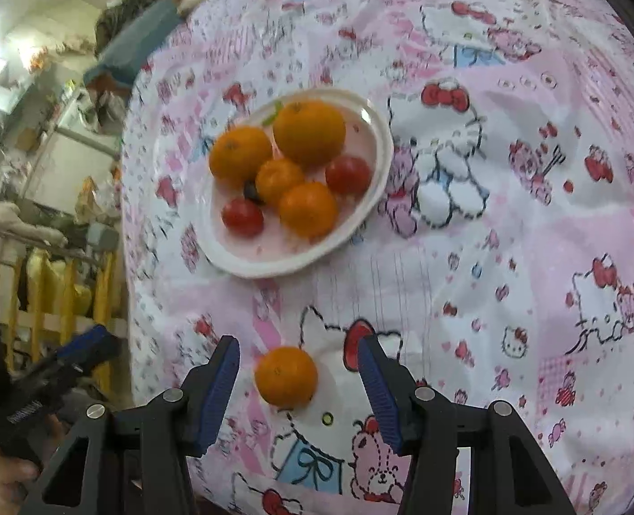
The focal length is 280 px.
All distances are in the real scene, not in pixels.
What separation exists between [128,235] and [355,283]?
1.349ft

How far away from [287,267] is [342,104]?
16.0cm

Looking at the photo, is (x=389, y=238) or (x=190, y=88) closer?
(x=389, y=238)

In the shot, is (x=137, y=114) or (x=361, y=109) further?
(x=137, y=114)

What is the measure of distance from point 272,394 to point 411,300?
0.362ft

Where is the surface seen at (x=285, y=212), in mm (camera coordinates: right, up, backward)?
(-23, 33, -200)

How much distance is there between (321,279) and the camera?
20.4 cm

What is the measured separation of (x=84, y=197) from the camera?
58.04 inches

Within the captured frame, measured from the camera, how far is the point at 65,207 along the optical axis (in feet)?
5.131

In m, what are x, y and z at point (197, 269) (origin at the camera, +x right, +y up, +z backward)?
(-0.124, -0.012, -0.271)

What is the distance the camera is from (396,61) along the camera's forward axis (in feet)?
0.721

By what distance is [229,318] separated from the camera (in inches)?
9.25

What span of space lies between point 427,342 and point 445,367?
19 mm

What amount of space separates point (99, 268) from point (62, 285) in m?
0.342

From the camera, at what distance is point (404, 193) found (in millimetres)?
185

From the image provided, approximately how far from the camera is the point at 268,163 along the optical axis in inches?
8.69

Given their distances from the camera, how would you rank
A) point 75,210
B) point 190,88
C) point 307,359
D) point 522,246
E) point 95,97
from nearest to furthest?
point 522,246 < point 307,359 < point 190,88 < point 95,97 < point 75,210

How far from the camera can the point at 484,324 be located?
0.136 meters

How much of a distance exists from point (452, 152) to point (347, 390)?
0.593ft

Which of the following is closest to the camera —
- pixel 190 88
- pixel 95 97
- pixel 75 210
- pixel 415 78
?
pixel 415 78

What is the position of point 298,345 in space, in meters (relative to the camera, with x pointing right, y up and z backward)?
(-0.014, -0.067, -0.203)

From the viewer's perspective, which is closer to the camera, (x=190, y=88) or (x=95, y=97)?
(x=190, y=88)

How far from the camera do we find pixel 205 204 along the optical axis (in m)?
0.264
